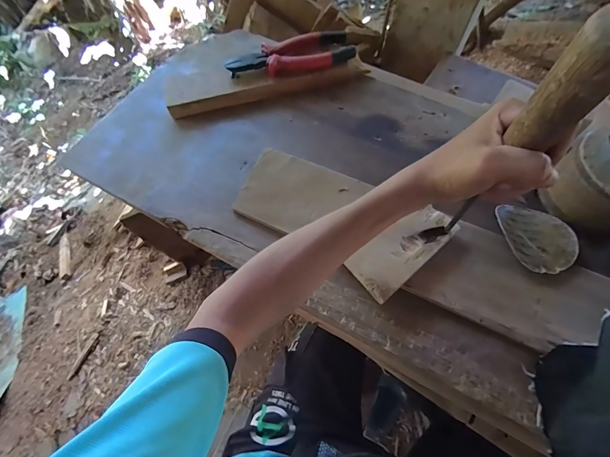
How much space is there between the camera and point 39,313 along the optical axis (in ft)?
4.584

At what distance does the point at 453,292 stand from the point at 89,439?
327mm

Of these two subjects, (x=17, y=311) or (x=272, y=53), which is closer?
(x=272, y=53)

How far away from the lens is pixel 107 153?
0.463m

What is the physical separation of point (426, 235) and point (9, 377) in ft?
5.276

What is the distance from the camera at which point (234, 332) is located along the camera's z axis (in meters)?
0.254

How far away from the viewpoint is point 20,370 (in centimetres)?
119.5

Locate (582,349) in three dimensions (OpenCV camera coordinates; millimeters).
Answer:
(274, 120, 321)

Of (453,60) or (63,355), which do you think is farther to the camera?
(63,355)

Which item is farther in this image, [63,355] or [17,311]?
[17,311]

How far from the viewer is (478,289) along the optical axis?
348 millimetres

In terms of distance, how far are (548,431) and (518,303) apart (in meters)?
0.118

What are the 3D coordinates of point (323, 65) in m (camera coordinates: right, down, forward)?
(0.028, -0.238, 0.478)

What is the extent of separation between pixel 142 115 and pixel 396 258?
41.9 cm

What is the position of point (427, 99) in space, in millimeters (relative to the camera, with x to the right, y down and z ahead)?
(181, -191, 482)

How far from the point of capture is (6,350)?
1.306 metres

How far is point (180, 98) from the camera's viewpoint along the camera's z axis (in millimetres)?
464

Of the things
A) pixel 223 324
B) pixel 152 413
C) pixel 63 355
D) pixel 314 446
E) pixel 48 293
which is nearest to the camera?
pixel 152 413

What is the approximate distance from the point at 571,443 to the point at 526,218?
228 millimetres

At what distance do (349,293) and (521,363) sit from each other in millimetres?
182

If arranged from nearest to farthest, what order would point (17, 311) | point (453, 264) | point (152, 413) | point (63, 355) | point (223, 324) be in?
point (152, 413) → point (223, 324) → point (453, 264) → point (63, 355) → point (17, 311)

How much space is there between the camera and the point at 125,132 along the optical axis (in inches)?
18.83

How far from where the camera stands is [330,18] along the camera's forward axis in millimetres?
670
